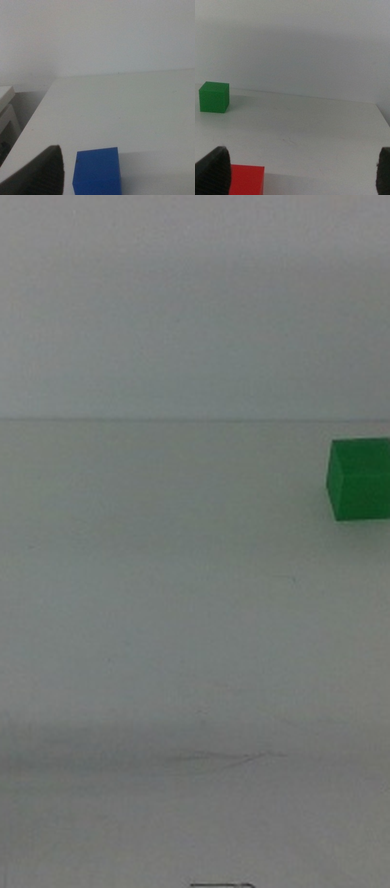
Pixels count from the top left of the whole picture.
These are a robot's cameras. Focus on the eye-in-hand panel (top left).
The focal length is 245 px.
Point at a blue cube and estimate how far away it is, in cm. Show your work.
Position in the image: (97, 170)
Opposite edges: (74, 171), (119, 171)
Size in pixels = 119 − 74 = 45 px
Actual size ≈ 5.2 cm
Distance = focal length × actual size ÷ size in pixels = 245 × 5.2 ÷ 45 = 28.3 cm
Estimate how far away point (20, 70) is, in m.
0.657
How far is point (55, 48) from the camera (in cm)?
62.6
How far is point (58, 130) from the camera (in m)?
0.451
